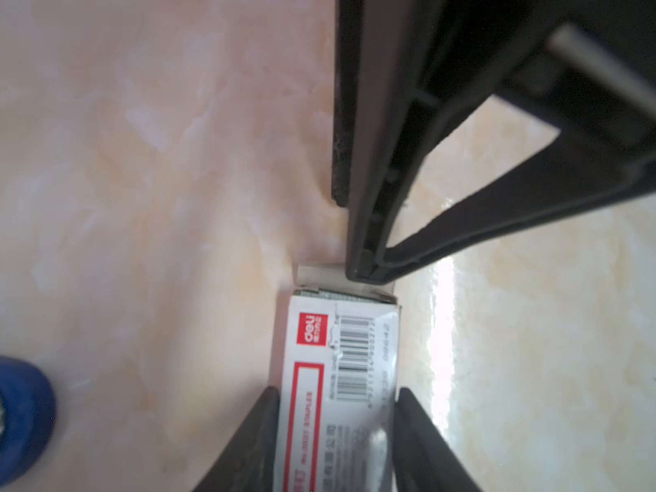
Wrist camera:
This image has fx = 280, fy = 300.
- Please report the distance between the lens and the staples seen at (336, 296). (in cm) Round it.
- 10 cm
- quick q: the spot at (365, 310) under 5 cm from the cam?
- No
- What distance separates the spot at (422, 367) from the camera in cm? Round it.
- 10 cm
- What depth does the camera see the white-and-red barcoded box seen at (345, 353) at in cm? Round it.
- 9 cm
